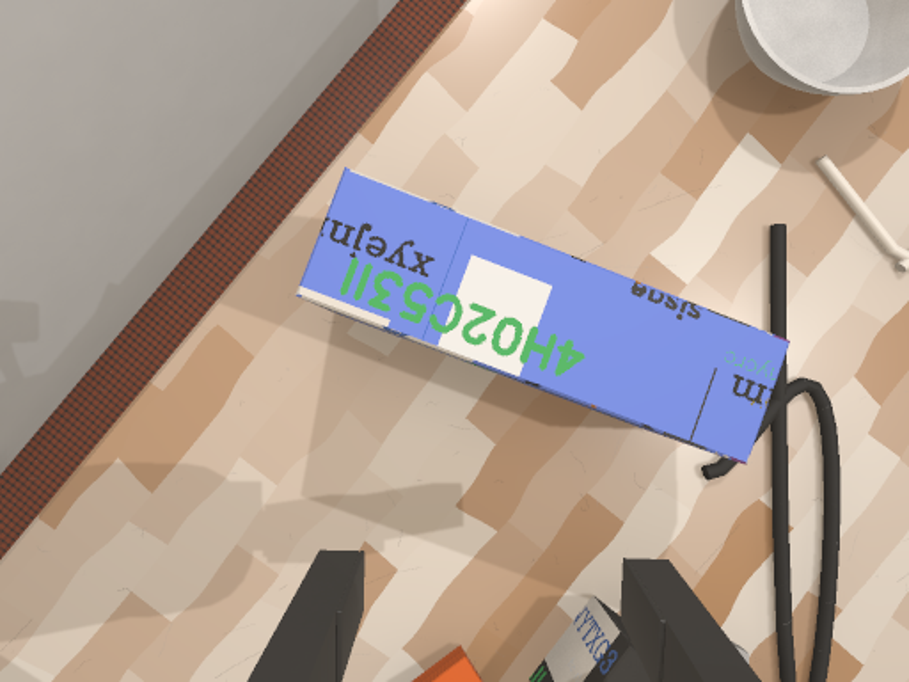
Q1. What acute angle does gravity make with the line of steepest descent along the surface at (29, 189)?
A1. 0°

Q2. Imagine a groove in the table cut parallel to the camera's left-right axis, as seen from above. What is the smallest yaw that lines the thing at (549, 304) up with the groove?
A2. 21°

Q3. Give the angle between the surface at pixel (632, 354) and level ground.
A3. 0°

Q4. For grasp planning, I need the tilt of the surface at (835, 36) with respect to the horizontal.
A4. 0°

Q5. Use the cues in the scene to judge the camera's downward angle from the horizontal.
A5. 86°

